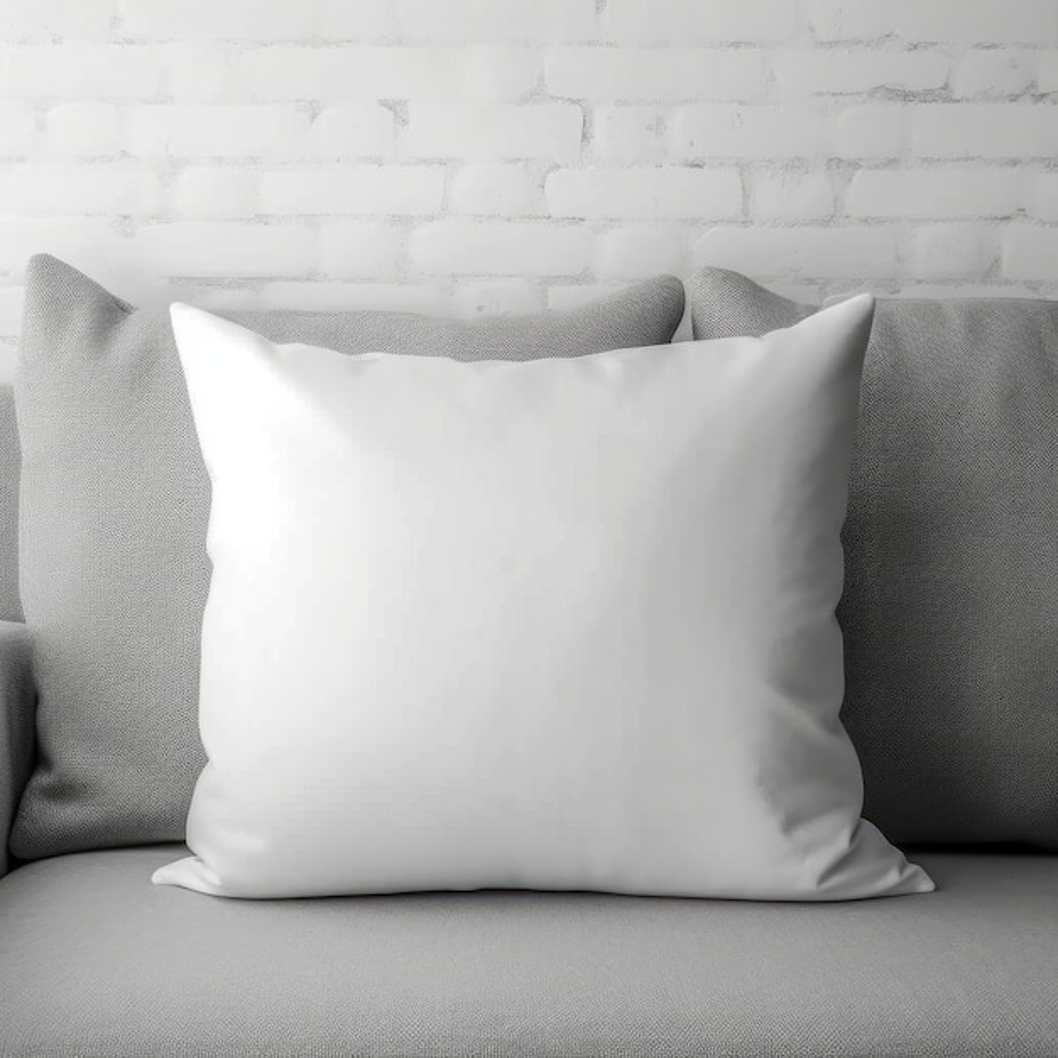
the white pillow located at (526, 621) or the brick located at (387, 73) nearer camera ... The white pillow
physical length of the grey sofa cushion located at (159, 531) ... 0.58 meters
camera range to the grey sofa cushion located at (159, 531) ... 1.32 meters
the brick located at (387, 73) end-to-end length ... 0.24 meters
